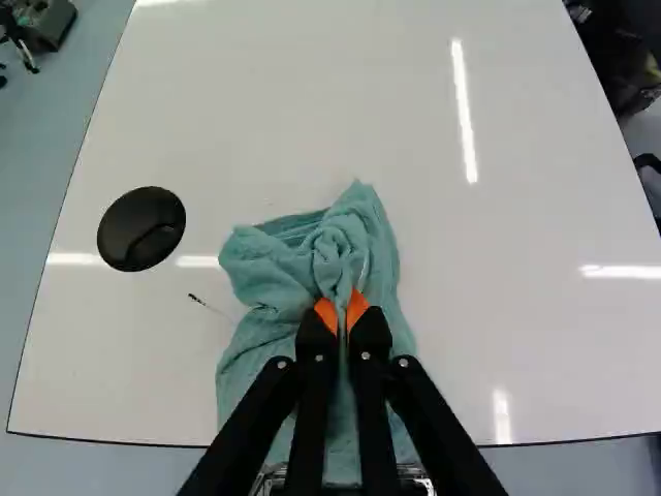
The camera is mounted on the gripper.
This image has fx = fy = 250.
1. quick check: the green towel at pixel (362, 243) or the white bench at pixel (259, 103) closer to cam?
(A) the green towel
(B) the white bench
(A)
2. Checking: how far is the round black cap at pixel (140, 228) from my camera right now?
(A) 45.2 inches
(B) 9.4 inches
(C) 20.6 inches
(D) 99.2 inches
(B)
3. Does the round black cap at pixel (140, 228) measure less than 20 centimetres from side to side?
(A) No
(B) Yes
(B)
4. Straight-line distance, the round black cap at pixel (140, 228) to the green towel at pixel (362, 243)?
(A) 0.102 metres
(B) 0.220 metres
(B)
